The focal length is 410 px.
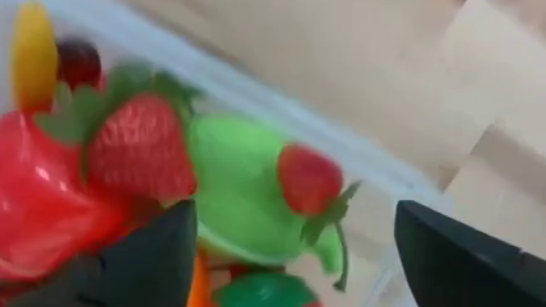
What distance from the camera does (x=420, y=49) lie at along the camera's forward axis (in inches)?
7.36

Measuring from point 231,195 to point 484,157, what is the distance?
131 millimetres

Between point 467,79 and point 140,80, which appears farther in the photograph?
point 467,79

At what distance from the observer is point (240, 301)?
0.138 meters

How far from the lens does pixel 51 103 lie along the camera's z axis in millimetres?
132

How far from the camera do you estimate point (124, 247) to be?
7.5 cm

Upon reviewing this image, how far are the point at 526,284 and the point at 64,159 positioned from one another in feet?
0.408

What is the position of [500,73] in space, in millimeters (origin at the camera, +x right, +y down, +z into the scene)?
(107, -38, 194)

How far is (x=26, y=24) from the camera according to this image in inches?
4.57

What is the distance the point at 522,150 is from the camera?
203 mm

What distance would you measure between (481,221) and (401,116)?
0.070 metres

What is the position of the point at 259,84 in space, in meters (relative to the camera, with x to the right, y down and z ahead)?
(-0.006, -0.030, 0.182)

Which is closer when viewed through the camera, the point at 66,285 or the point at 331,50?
the point at 66,285

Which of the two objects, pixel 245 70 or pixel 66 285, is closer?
pixel 66 285

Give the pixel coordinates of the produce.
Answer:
(138, 189)

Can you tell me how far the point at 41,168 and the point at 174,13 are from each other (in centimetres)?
8.3

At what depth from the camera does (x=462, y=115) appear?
0.196 m

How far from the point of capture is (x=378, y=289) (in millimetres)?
209
